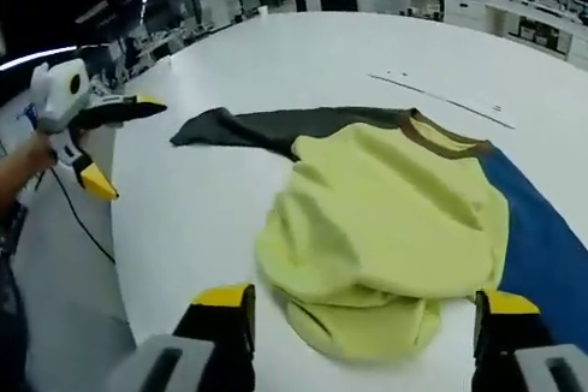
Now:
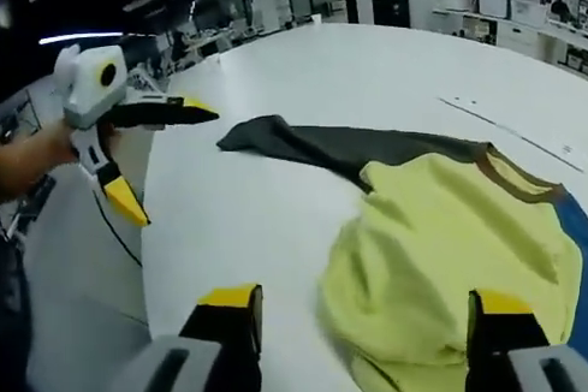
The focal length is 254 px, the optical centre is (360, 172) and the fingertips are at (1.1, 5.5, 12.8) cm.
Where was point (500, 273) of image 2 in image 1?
[420, 225]
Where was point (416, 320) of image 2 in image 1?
[335, 267]
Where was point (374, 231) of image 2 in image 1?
[296, 193]
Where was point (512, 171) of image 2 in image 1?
[436, 132]
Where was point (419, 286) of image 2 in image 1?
[335, 237]
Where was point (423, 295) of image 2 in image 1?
[340, 244]
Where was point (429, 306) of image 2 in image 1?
[345, 252]
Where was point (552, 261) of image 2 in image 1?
[471, 208]
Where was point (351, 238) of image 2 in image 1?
[280, 203]
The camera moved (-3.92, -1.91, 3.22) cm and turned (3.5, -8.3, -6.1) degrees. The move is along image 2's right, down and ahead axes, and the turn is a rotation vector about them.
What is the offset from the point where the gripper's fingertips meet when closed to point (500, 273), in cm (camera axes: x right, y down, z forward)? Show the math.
Match in image 1: (420, 225)
Lens distortion: too large to triangulate
Depth by eye ≈ 18.7 cm
Right of the camera ≈ 12.3 cm
Down from the camera ≈ 8.9 cm
Offset = (right, down, depth) − fingertips = (12.3, 8.9, 18.7) − (1.1, 5.5, 12.8) = (11.2, 3.4, 5.9) cm
Between the fingers? no
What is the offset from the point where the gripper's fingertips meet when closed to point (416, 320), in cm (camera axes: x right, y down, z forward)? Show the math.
Match in image 1: (335, 267)
Lens distortion: too large to triangulate
Depth by eye ≈ 14.0 cm
Right of the camera ≈ 3.6 cm
Down from the camera ≈ 9.5 cm
Offset = (right, down, depth) − fingertips = (3.6, 9.5, 14.0) − (1.1, 5.5, 12.8) = (2.5, 4.0, 1.2) cm
Between the fingers? no
